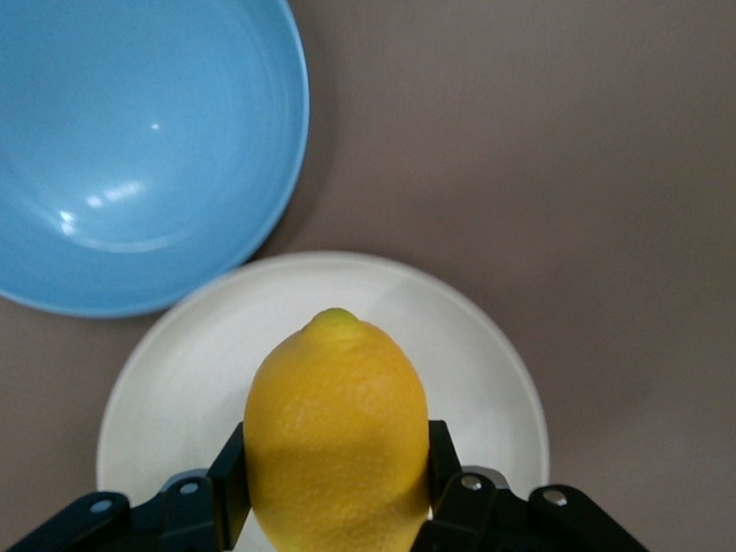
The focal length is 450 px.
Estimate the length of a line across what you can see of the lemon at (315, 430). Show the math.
Physical size ≈ 5.4 cm
Endpoints: (244, 430), (427, 430)
Size in the image = 427 - 244 = 183 px
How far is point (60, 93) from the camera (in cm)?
21.0
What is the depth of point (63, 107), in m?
0.211
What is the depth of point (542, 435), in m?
0.224
